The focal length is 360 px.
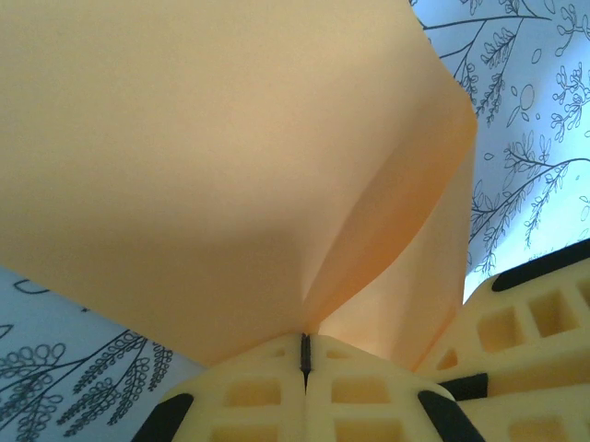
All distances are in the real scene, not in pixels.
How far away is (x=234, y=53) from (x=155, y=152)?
2.4 centimetres

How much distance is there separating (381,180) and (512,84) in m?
0.066

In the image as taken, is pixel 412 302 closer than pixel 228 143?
No

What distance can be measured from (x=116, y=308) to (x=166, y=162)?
2.9cm

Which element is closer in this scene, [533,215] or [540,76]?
[540,76]

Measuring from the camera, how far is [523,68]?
122 mm

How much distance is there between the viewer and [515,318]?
8.5 centimetres

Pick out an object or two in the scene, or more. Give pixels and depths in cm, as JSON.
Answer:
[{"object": "paper", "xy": [230, 167], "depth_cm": 7.3}]

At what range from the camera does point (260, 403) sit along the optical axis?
71 millimetres

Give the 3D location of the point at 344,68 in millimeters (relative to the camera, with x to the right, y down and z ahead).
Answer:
(11, -35, 82)

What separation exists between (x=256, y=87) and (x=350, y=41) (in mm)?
27

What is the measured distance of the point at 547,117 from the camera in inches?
5.42

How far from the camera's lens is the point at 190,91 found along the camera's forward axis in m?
0.065

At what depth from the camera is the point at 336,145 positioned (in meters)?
0.086

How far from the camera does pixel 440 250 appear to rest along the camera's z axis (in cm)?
11.7

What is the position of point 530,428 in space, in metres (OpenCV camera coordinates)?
(0.045, 0.040, 0.069)

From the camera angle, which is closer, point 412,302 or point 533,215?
point 412,302

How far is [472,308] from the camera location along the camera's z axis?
9.5 cm
